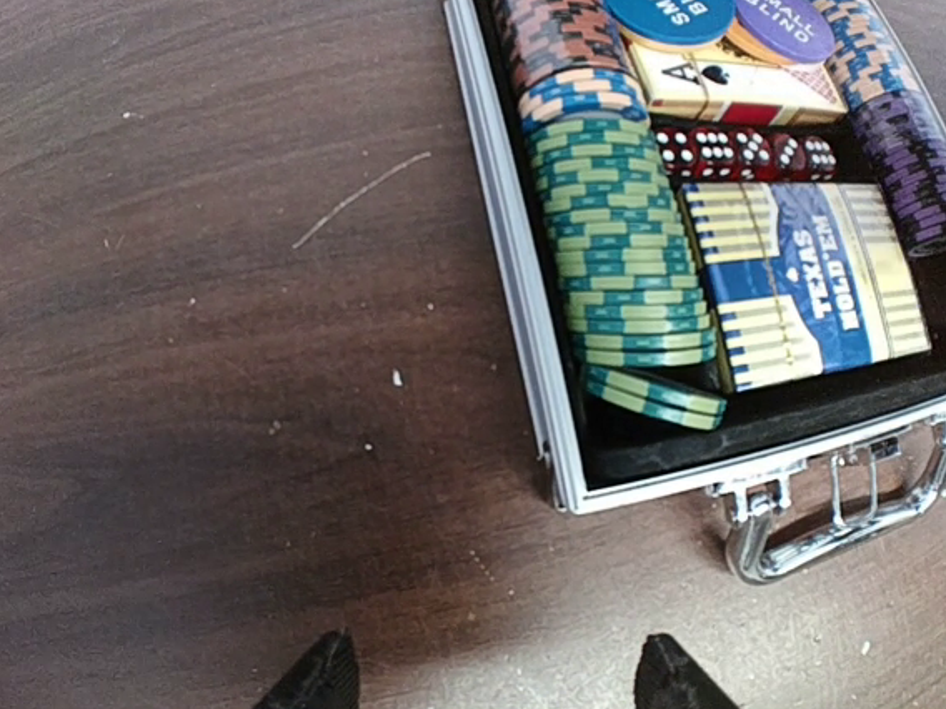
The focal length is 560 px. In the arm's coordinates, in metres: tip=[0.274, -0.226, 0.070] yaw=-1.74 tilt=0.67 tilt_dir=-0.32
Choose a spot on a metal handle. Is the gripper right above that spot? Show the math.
Metal handle: at (760, 565)
Going straight down, the gripper lands at: (470, 607)
Error right in the image ~ 0.087 m
Error up in the image ~ 0.010 m
Image right, in the arm's axes = (cos(yaw), sin(yaw)) = (cos(-1.74), sin(-1.74)) = (-0.168, -0.986)
Image up, in the arm's axes = (-sin(yaw), cos(yaw)) = (0.986, -0.168)
Move = error right * image right + error up * image up = 0.087 * (-0.168, -0.986) + 0.010 * (0.986, -0.168) = (-0.005, -0.087) m
New position = tip + move = (0.274, -0.226) + (-0.005, -0.087) = (0.269, -0.313) m
Distance to move = sqrt((-0.005)**2 + (-0.087)**2) = 0.087 m
Lined up (within 0.02 m)? 0.087 >= 0.02, so no
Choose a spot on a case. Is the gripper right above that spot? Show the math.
Case: at (607, 458)
Going straight down, the gripper lands at: (470, 607)
Error right in the image ~ 0.028 m
Error up in the image ~ 0.041 m
Image right, in the arm's axes = (cos(yaw), sin(yaw)) = (cos(-1.74), sin(-1.74)) = (-0.168, -0.986)
Image up, in the arm's axes = (-sin(yaw), cos(yaw)) = (0.986, -0.168)
Move = error right * image right + error up * image up = 0.028 * (-0.168, -0.986) + 0.041 * (0.986, -0.168) = (0.036, -0.034) m
New position = tip + move = (0.274, -0.226) + (0.036, -0.034) = (0.310, -0.260) m
Distance to move = sqrt(0.036**2 + (-0.034)**2) = 0.050 m
Lined up (within 0.02 m)? 0.050 >= 0.02, so no
